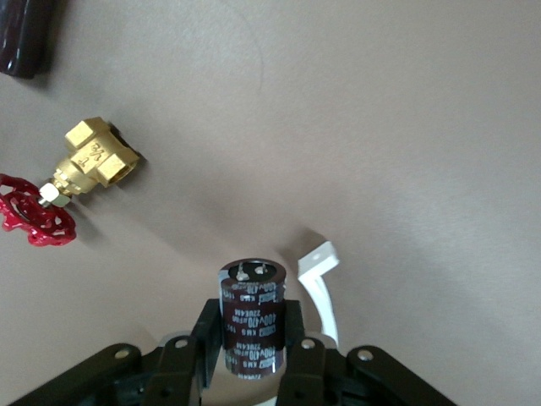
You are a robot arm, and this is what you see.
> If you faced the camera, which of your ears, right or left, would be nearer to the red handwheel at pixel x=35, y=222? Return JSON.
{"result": "right"}
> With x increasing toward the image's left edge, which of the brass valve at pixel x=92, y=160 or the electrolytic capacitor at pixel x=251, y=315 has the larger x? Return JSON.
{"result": "the brass valve"}
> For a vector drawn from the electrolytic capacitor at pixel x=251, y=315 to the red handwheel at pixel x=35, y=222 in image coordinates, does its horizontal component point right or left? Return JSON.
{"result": "left"}
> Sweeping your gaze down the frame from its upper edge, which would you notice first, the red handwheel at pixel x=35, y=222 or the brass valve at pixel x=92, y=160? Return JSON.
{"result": "the brass valve"}
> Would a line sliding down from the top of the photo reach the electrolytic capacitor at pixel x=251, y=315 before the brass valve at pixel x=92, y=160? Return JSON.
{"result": "no"}
